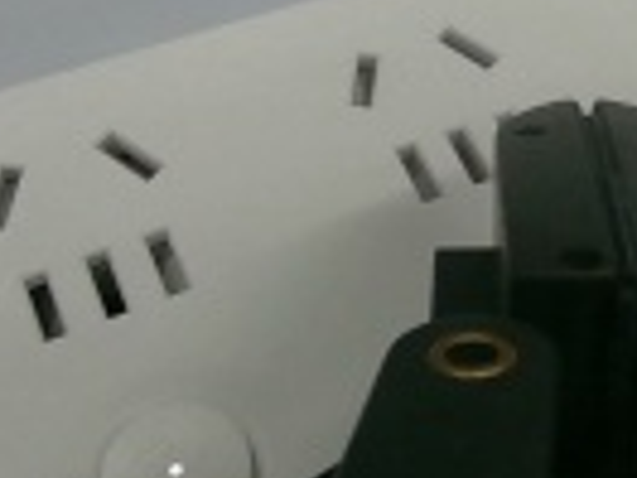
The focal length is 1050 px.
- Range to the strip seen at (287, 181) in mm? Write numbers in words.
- One hundred twenty millimetres
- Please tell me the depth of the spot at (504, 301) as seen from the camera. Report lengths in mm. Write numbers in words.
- Eighty-four millimetres
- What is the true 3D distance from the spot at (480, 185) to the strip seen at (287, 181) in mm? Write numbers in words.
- Twenty-two millimetres
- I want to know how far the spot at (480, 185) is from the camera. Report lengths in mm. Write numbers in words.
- One hundred nineteen millimetres
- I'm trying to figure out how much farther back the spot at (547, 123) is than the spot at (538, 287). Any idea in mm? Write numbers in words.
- Twenty-two millimetres
